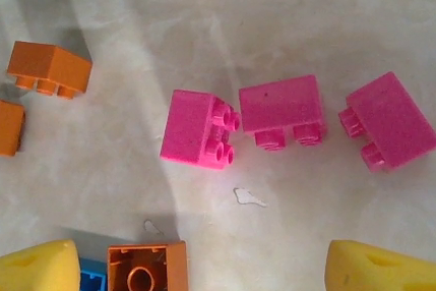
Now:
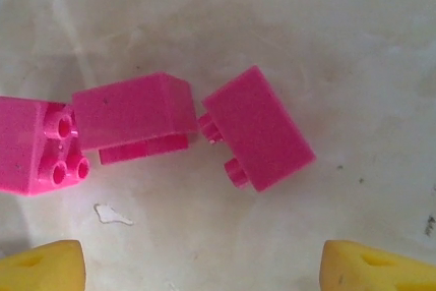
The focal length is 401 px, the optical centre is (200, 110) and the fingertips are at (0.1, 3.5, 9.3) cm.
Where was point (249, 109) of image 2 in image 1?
[386, 103]
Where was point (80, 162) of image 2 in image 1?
[229, 150]
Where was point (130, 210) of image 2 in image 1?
[265, 194]
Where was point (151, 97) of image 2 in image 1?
[305, 91]
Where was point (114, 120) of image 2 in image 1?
[273, 108]
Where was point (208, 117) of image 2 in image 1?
[350, 110]
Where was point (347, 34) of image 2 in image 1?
out of view
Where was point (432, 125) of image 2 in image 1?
out of view
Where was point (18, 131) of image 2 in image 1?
[193, 116]
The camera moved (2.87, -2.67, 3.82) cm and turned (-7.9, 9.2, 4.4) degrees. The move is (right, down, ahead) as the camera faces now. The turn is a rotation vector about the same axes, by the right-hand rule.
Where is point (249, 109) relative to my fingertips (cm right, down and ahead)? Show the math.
Same point in image 1: (386, 103)
Lens distortion: small
With the camera's turn undone = (386, 103) rotated by (7.9, -9.2, -4.4) degrees = (311, 38)
Shift in y = 38 − 109 = -71 px
Pixels from centre = 38 − 110 = -72 px
Depth = (focal length × move down − pixels from centre × move ahead) ÷ shift = (401 × (-2.67) − (-72) × 3.82) ÷ (-71) = (-1070.67 − (-275.04)) ÷ (-71) = -795.63 ÷ (-71) = 11.2 cm
Right of the camera = (x − centre x) × depth ÷ focal length = (249 − 200) × 11.2 ÷ 401 = 1.4 cm
Down from the camera = (y − centre y) × depth ÷ focal length = (109 − 110) × 11.2 ÷ 401 = 0.0 cm
Offset = (right, down, depth) − fingertips = (1.4, 0.0, 11.2) − (0.1, 3.5, 9.3) = (1.3, -3.5, 1.9) cm
Would the fingertips close on that exact spot? no
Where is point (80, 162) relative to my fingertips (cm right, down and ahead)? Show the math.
Same point in image 1: (229, 150)
Lens distortion: small
With the camera's turn undone = (229, 150) rotated by (7.9, -9.2, -4.4) degrees = (165, 95)
Shift in x = 165 − 80 = 85 px
Pixels from centre = 165 − 200 = -35 px
Depth = (focal length × move right − pixels from centre × move ahead) ÷ shift = (401 × 2.87 − (-35) × 3.82) ÷ 85 = (1150.87 − (-133.7)) ÷ 85 = 1284.57 ÷ 85 = 15.1 cm
Right of the camera = (x − centre x) × depth ÷ focal length = (80 − 200) × 15.1 ÷ 401 = -4.5 cm
Down from the camera = (y − centre y) × depth ÷ focal length = (162 − 110) × 15.1 ÷ 401 = 2.0 cm
Offset = (right, down, depth) − fingertips = (-4.5, 2.0, 15.1) − (0.1, 3.5, 9.3) = (-4.6, -1.5, 5.8) cm
Would the fingertips close on that exact spot? no
